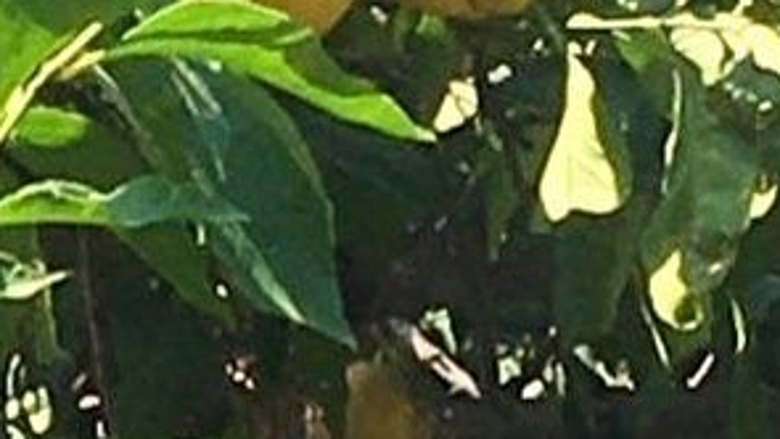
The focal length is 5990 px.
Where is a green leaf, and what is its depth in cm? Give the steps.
Position in the image: (265, 59)
Edges: (149, 17), (429, 133)
Size in the image = √((429 − 149)² + (133 − 17)²) = 303 px
True size ≈ 9.8 cm
Distance from the camera = focal length × true size / size in the image = 5990 × 9.8 / 303 = 193.7 cm
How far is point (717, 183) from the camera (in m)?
2.361
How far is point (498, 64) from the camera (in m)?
2.588
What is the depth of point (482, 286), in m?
2.981
